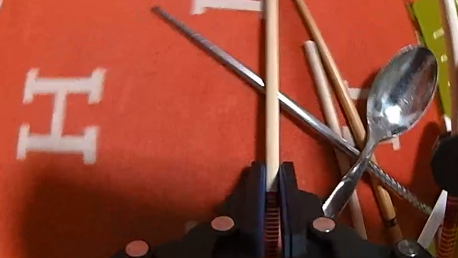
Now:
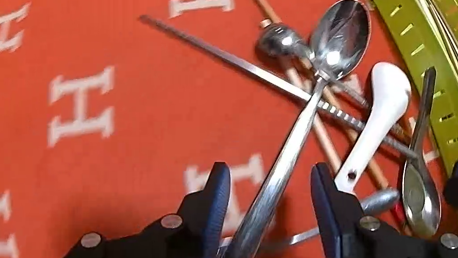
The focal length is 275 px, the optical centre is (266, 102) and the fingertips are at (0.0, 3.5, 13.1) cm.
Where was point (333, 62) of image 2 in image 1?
[394, 121]
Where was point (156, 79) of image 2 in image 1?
[160, 99]
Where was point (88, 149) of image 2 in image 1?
[62, 175]
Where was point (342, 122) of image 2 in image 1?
[377, 180]
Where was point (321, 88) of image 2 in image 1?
[372, 147]
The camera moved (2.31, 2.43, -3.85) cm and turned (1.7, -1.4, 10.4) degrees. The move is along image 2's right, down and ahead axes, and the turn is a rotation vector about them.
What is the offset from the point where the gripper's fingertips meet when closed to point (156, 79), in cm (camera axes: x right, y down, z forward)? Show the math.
Same point in image 1: (160, 99)
Lens distortion: small
Without the rotation = (160, 99) rotated by (-1.7, 1.4, -10.4) degrees = (169, 126)
Parallax in y = 126 - 79 = 47 px
Pixels from centre = 126 - 102 = 24 px
Depth = (focal length * move down - pixels from centre * move ahead) / parallax = (275 * 2.43 - 24 * (-3.85)) / 47 = (668.25 - (-92.4)) / 47 = 760.65 / 47 = 16.2 cm
Right of the camera: about -6.9 cm
Down from the camera: about -1.4 cm
From the fingertips = (right, down, depth) - fingertips = (-6.9, -1.4, 16.2) - (0.0, 3.5, 13.1) = (-6.9, -4.9, 3.1) cm
Between the fingers? no
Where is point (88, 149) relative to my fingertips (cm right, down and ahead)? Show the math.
Same point in image 1: (62, 175)
Lens distortion: too large to triangulate
Depth: about 13.9 cm
Right of the camera: about -10.7 cm
Down from the camera: about 2.9 cm
From the fingertips = (right, down, depth) - fingertips = (-10.7, 2.9, 13.9) - (0.0, 3.5, 13.1) = (-10.7, -0.6, 0.8) cm
Between the fingers? no
